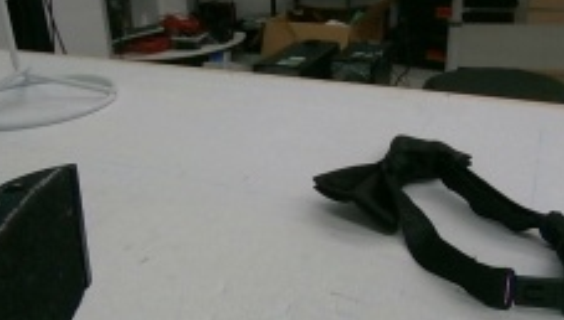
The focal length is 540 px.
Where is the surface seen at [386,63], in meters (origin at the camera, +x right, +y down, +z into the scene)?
(0.361, -0.335, 1.884)

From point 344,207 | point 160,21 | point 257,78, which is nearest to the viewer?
point 344,207

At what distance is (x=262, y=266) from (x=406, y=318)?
0.063 meters

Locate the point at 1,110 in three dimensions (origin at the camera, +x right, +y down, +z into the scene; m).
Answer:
(-0.232, -0.041, 0.441)

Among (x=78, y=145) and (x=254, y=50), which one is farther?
(x=254, y=50)

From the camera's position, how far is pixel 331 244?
24.0 cm

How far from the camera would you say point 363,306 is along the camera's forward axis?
7.92 inches

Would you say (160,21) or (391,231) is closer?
(391,231)

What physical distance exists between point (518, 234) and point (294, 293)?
10.7 cm

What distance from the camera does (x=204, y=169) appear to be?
12.47 inches

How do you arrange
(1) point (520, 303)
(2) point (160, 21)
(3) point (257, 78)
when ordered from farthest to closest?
(2) point (160, 21)
(3) point (257, 78)
(1) point (520, 303)

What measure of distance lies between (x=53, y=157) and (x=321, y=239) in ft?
0.646

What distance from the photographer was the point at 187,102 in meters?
0.433

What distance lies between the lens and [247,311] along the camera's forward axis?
0.200m

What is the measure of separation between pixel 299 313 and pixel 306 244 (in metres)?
0.047

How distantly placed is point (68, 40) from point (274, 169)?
2023 millimetres

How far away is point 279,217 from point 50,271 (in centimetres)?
19.0

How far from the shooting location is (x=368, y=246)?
237 millimetres

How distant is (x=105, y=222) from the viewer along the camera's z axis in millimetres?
264

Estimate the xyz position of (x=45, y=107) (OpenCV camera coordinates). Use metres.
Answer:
(-0.194, -0.043, 0.440)

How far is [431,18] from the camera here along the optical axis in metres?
2.699

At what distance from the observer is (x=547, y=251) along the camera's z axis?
8.97 inches

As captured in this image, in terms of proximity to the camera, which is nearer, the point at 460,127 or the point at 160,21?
the point at 460,127
